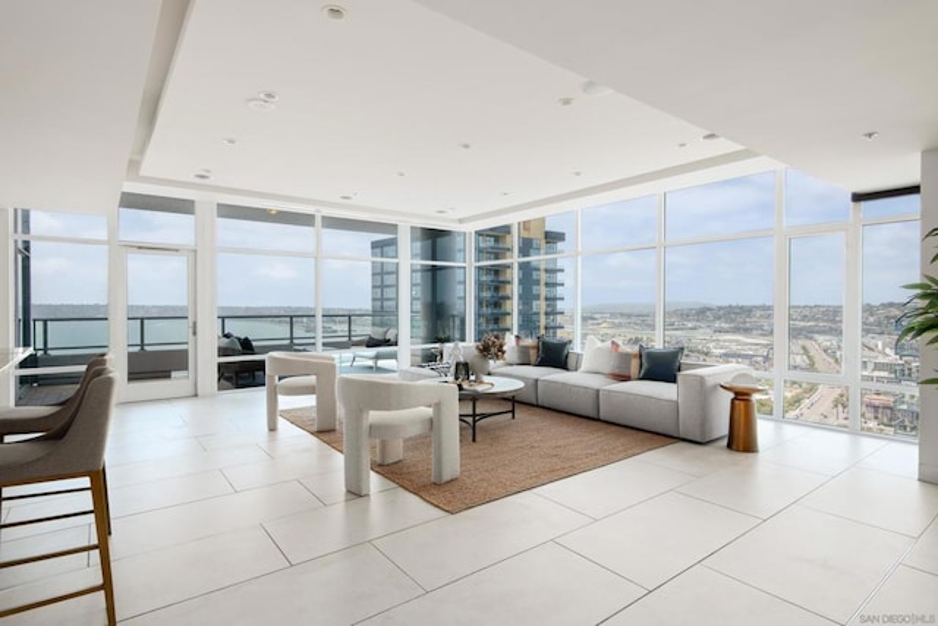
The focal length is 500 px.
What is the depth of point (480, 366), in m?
5.67
